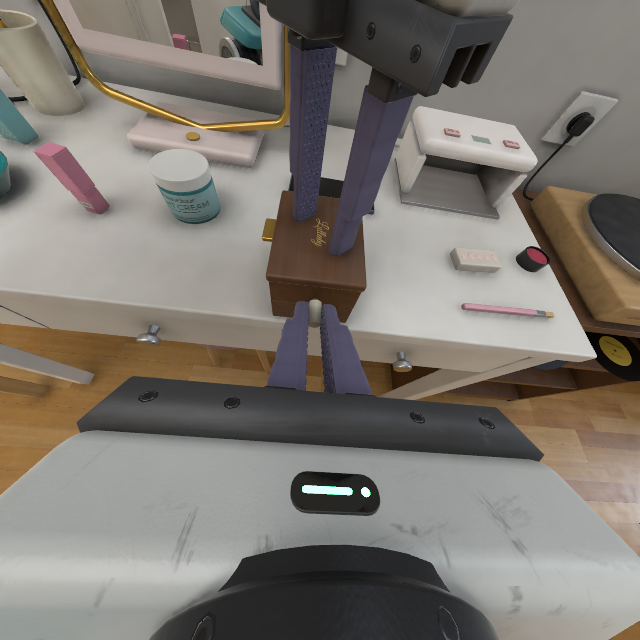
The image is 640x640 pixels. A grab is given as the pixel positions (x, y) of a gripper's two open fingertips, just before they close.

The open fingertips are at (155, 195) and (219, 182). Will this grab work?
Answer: Yes

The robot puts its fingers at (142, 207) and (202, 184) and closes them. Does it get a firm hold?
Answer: No

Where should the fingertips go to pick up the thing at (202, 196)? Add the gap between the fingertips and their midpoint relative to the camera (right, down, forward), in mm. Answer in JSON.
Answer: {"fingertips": [[152, 194], [222, 182]], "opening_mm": 89, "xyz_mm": [-178, -178, 307]}

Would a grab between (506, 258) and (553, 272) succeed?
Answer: Yes

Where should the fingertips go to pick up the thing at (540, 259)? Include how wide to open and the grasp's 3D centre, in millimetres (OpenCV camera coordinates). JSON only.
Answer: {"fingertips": [[514, 249], [545, 274]], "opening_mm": 61, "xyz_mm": [346, -96, 373]}

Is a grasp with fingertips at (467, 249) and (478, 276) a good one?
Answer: Yes

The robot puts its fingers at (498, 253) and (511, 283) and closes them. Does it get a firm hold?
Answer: No

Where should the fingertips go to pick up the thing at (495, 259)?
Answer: [[466, 244], [478, 282]]

